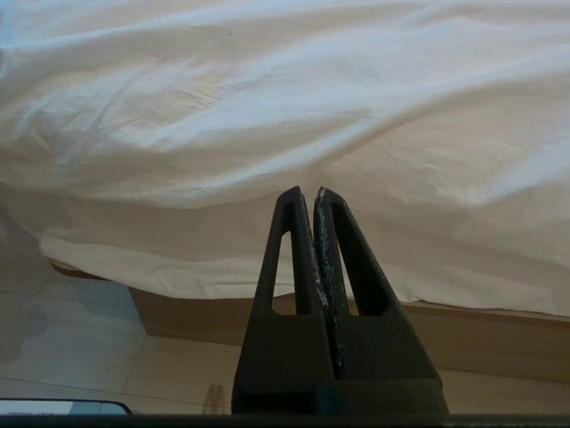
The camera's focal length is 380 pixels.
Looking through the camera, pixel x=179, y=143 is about 0.36 m away.
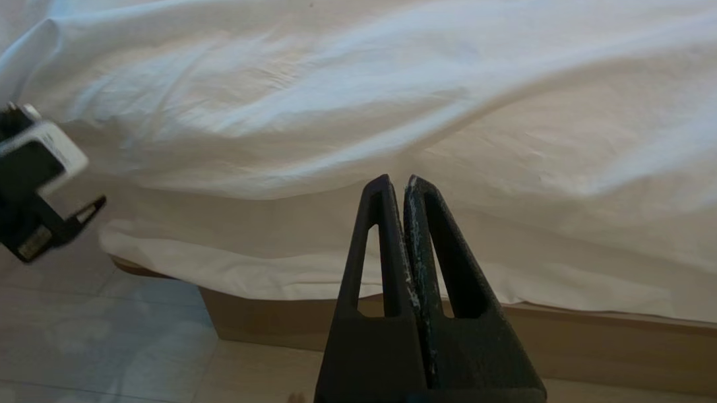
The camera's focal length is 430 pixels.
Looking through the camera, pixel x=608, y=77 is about 0.32 m away.
